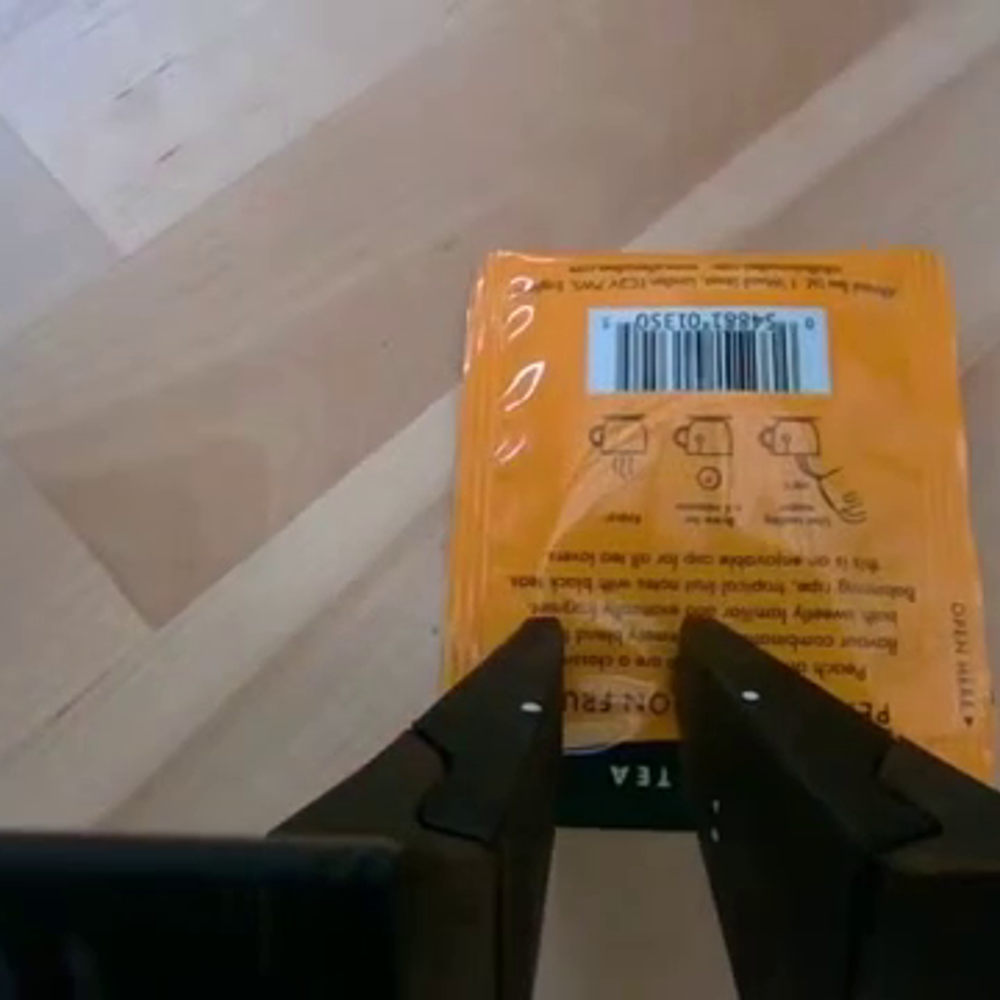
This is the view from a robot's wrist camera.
Q1. The barcode, length end to end? (in metres)
A1. approx. 0.03 m

Q2. is the barcode over 0.023 m wide
Return a boolean.
A2. false

Q3. What distance separates the barcode from the camera? (in metres)
A3. approx. 0.10 m

